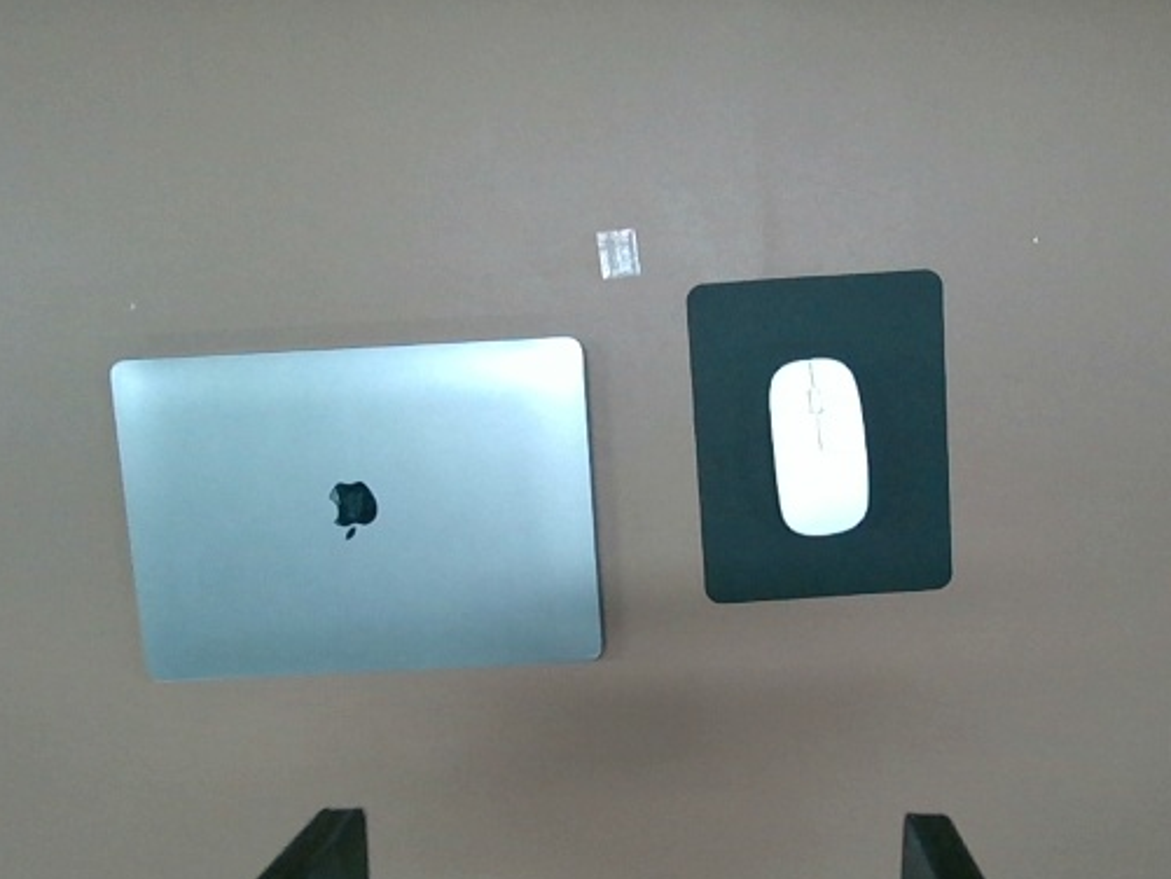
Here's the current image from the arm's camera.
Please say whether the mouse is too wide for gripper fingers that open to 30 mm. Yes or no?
yes
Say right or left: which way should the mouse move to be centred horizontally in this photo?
left
